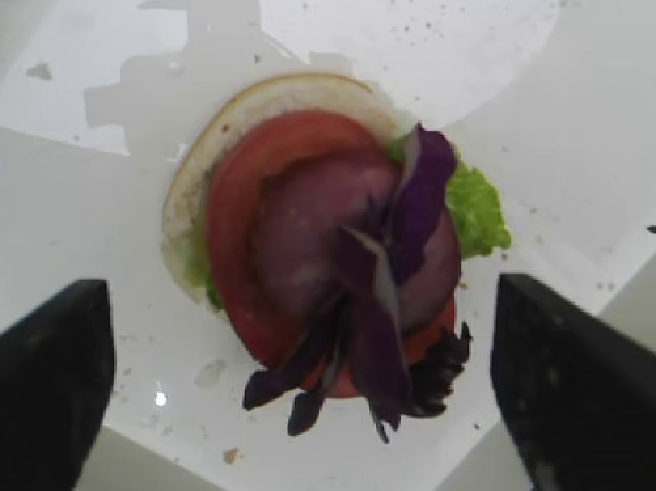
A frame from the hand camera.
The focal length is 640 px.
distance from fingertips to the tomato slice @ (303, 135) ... 7 centimetres.
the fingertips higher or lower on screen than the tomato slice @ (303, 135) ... Lower.
